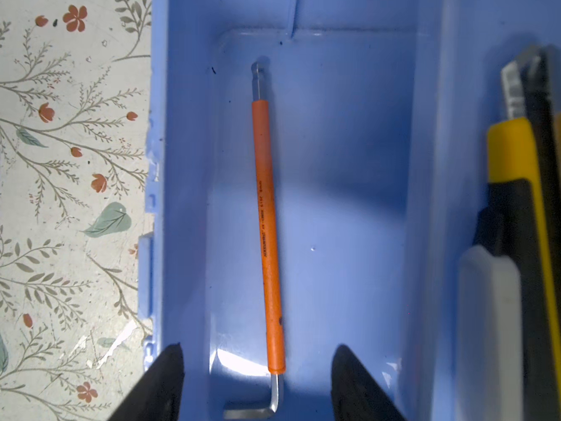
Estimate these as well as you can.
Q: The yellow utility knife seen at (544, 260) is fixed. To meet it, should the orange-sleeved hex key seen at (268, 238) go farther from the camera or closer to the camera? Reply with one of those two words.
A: Closer
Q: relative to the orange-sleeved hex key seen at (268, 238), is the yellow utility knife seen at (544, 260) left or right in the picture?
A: Right
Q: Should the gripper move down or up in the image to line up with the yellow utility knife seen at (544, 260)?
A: Up
